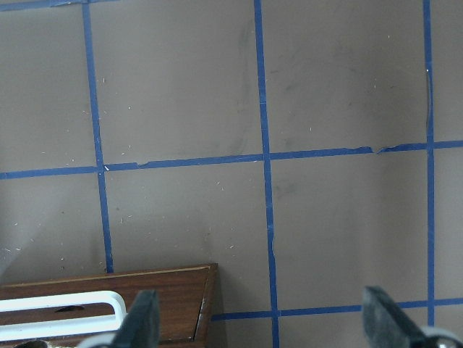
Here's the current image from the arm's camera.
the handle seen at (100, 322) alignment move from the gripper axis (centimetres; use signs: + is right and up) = (-16.1, -12.7)
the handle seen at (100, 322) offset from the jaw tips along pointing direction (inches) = 7.8
